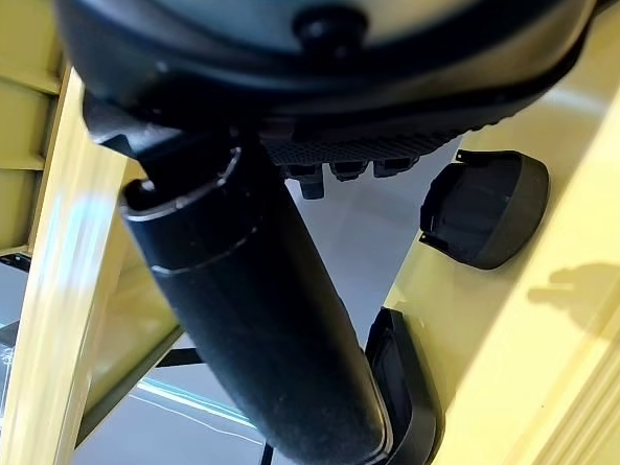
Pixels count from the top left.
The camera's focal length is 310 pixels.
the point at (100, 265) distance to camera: 0.236 meters
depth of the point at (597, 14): 0.347 meters
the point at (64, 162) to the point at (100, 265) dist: 0.076 meters
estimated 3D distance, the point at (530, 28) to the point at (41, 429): 0.393 meters
